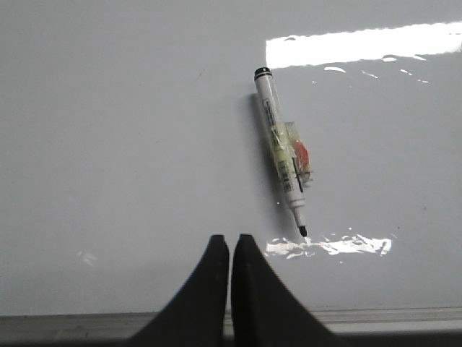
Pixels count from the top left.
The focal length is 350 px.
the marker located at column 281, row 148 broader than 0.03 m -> no
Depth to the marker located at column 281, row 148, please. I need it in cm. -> 27.8 cm
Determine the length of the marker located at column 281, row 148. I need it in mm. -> 137 mm
